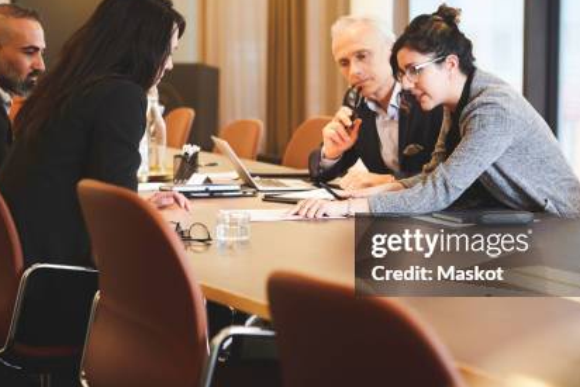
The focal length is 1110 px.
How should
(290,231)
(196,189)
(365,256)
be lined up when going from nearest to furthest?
(365,256)
(290,231)
(196,189)

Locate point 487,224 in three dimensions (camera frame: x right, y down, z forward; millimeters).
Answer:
(505, 79, 2842)

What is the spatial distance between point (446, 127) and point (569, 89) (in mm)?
3837

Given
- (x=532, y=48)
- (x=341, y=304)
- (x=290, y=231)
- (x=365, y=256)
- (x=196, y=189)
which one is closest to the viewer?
(x=341, y=304)

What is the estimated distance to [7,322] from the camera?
2955mm

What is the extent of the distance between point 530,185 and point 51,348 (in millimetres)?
1413

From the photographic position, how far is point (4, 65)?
395cm

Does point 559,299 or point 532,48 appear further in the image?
point 532,48

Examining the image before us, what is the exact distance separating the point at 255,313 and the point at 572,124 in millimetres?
5137

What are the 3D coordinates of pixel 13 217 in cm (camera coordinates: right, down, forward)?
(-76, 7, 303)

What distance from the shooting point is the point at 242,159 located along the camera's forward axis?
5.64 metres

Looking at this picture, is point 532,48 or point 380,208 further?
point 532,48

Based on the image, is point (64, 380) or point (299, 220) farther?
point (64, 380)

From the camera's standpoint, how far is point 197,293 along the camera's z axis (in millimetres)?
2218

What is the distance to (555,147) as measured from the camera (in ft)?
10.6

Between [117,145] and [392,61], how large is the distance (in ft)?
3.07

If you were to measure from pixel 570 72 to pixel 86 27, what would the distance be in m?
4.53

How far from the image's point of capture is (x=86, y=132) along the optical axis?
298cm

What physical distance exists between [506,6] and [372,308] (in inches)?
254

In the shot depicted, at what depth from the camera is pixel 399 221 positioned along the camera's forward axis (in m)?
3.01

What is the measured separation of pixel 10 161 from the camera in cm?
314

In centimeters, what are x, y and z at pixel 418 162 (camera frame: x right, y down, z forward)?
(47, -11, 405)

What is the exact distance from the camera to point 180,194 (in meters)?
3.54
